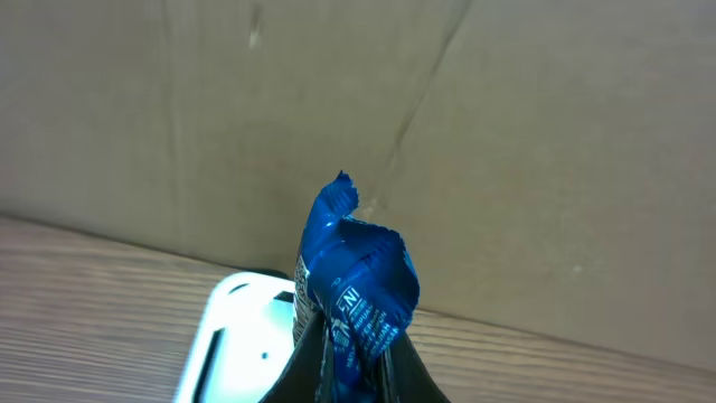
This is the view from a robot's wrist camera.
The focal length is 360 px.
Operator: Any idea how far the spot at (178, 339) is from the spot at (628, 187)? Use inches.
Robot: 14 in.
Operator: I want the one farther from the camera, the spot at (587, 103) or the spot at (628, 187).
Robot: The spot at (628, 187).
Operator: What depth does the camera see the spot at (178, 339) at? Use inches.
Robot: 11 in.
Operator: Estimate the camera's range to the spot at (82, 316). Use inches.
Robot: 11 in.
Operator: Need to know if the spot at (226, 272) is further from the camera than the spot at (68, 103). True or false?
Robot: True.
